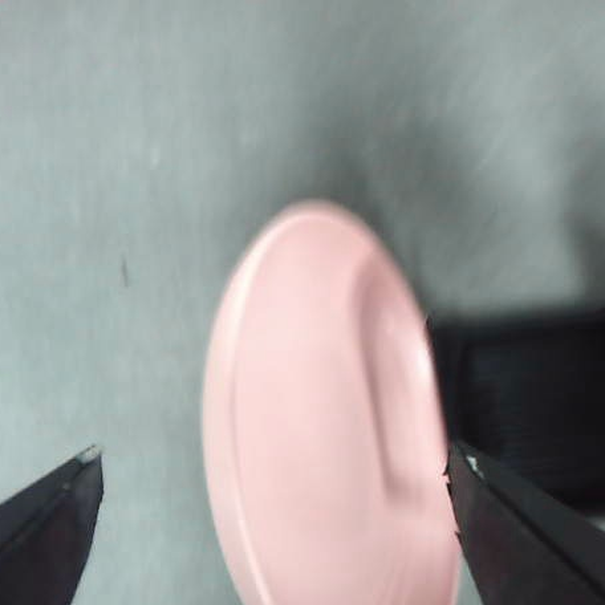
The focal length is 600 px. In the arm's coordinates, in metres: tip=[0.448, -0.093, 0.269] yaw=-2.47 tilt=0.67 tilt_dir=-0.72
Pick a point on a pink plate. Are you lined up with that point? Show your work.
Pink plate: at (327, 425)
Spot straight below the gripper: (327, 483)
Error right in the picture ≈ 0.001 m
Error up in the picture ≈ 0.024 m
Picture right, in the arm's axes = (cos(yaw), sin(yaw)) = (cos(-2.47), sin(-2.47)) = (-0.783, -0.622)
Picture up, in the arm's axes = (-sin(yaw), cos(yaw)) = (0.622, -0.783)
Move = error right × picture right + error up × picture up = 0.001 × (-0.783, -0.622) + 0.024 × (0.622, -0.783) = (0.014, -0.019) m
New position = tip + move = (0.448, -0.093) + (0.014, -0.019) = (0.462, -0.112) m
Distance to move = √(0.014² + (-0.019)²) = 0.024 m
Lined up (within 0.02 m)? 0.024 ≥ 0.02, so no
